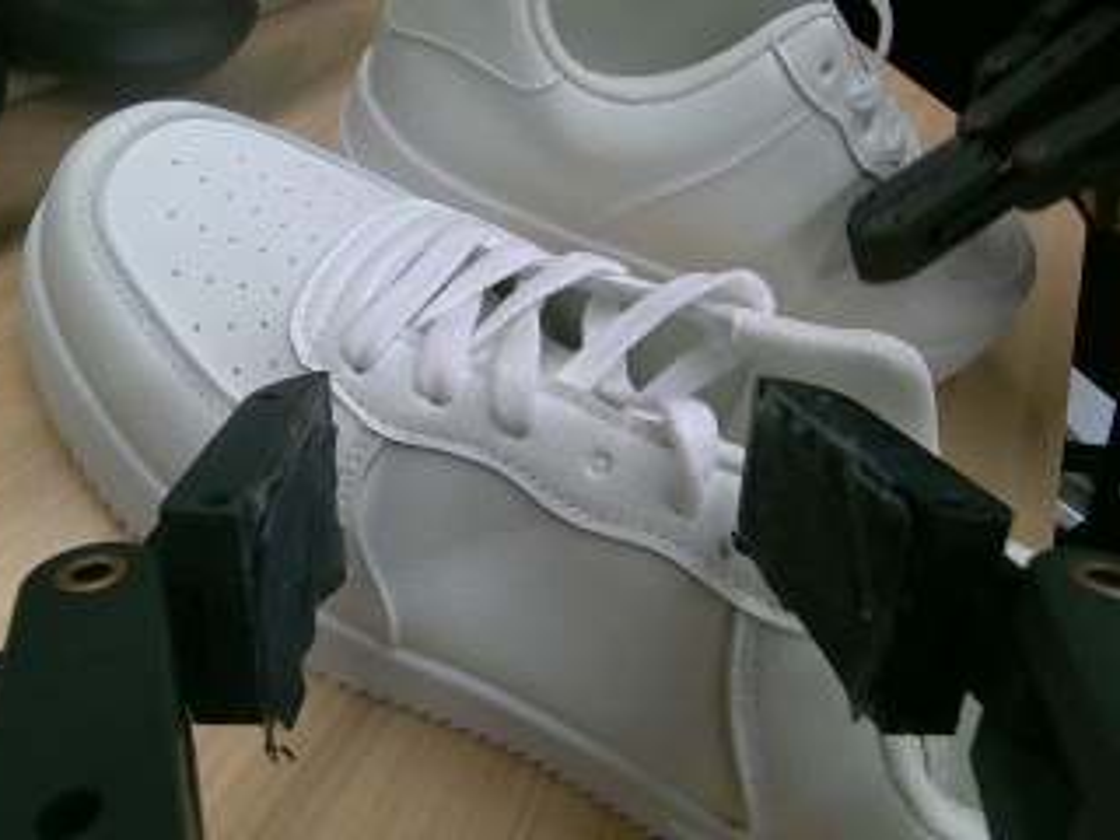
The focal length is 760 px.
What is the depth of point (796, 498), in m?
0.090
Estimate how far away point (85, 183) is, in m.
0.160
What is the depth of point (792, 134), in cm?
21.4
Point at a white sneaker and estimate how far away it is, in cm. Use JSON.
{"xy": [554, 614], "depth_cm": 14.4}
